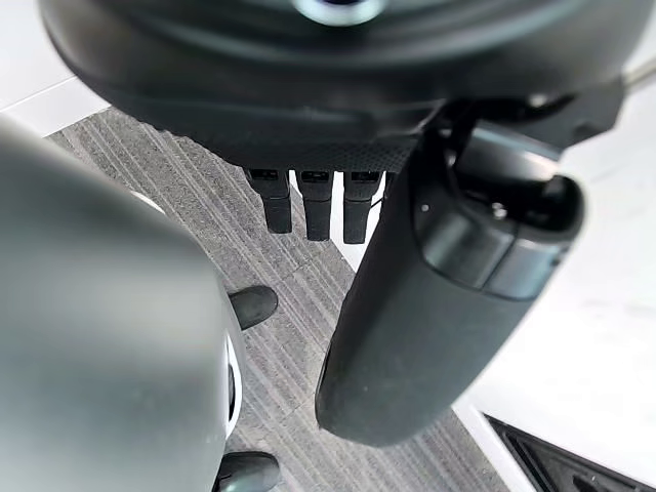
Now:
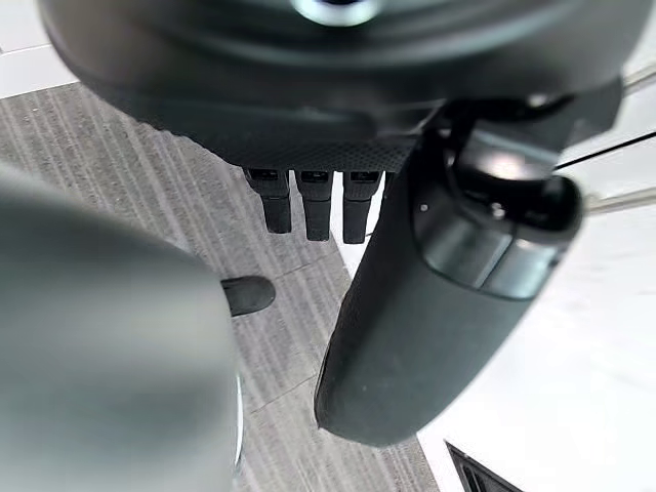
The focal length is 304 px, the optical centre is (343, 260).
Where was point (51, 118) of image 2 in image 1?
hidden
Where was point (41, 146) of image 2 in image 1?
hidden
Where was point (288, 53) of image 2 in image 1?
on the gripper
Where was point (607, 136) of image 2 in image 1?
hidden
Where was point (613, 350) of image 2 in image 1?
[619, 282]
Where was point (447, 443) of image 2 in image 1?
[485, 414]
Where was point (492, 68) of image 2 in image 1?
on the gripper
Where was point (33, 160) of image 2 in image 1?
hidden
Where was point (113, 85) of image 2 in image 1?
on the gripper
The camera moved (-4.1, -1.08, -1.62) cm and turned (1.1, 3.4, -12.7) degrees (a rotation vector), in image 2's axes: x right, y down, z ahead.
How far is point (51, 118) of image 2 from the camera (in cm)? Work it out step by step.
In image 1: hidden, so can't triangulate
Depth by eye ≈ 48.3 cm
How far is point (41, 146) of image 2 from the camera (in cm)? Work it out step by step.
In image 1: hidden, so can't triangulate
Depth by eye ≈ 47.6 cm
